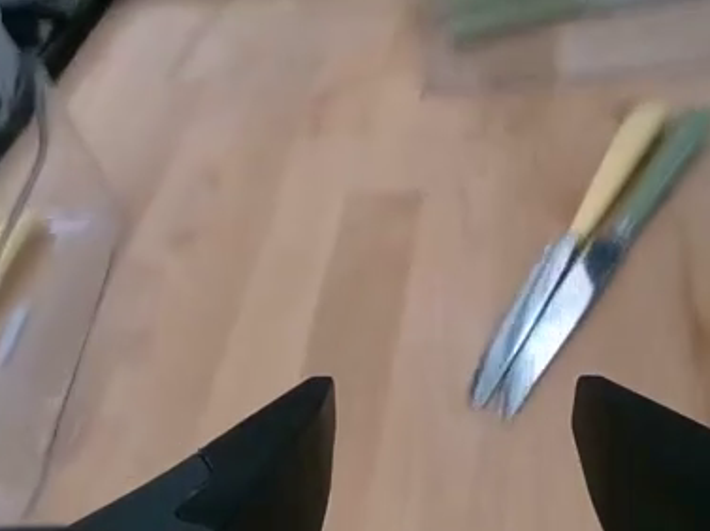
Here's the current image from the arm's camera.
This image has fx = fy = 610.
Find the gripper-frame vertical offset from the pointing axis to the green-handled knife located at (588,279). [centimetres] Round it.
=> down: 4 centimeters
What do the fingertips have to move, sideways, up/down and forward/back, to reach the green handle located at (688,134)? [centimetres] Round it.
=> right: 16 centimeters, then up: 3 centimeters, then forward: 26 centimeters
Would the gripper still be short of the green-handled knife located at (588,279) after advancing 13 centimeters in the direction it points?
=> yes
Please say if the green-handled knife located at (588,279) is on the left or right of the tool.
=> right
